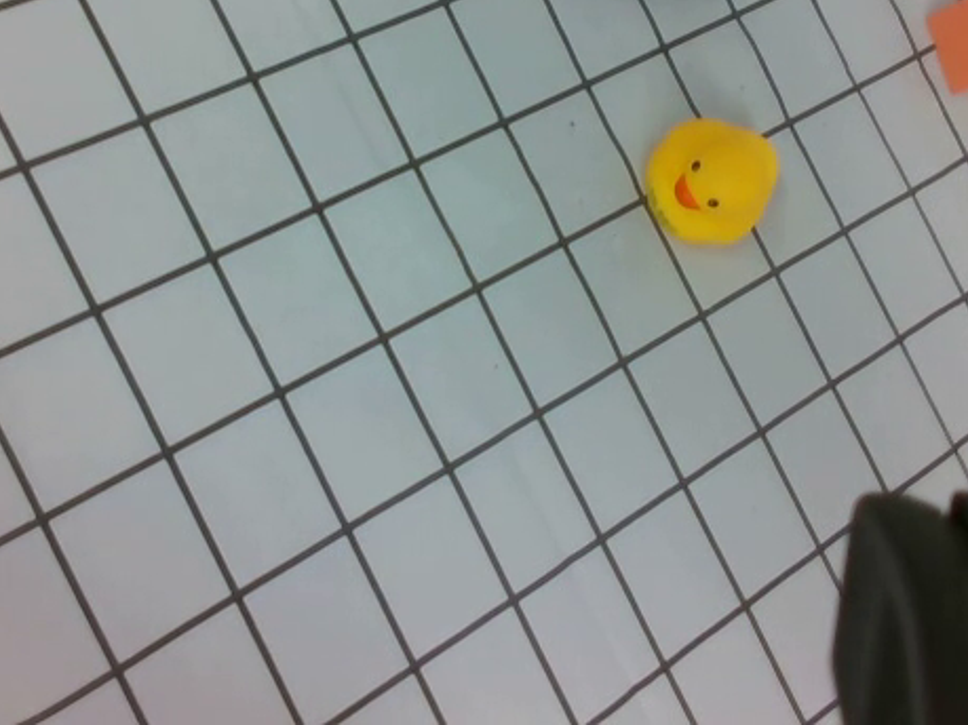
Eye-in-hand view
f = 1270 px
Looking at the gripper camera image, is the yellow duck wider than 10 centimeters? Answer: No.
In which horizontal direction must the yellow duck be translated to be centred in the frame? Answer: left
